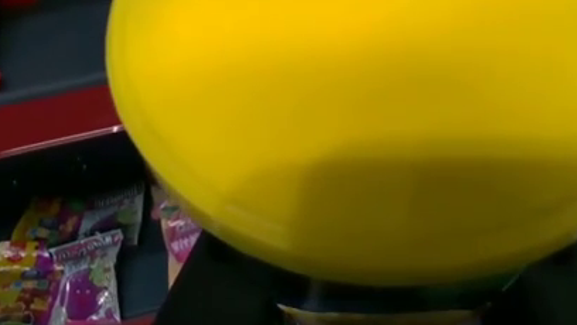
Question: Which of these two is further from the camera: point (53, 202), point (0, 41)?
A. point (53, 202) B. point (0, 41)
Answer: A.

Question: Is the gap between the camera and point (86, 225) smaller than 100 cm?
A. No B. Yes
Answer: B.

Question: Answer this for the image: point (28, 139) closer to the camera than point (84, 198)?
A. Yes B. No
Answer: A.

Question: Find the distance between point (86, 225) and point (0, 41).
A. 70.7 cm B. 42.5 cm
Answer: B.

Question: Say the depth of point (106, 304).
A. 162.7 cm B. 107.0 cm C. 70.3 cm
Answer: C.

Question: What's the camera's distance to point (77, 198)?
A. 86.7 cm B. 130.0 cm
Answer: A.

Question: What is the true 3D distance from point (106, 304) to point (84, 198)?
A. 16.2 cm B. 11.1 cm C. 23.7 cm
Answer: C.

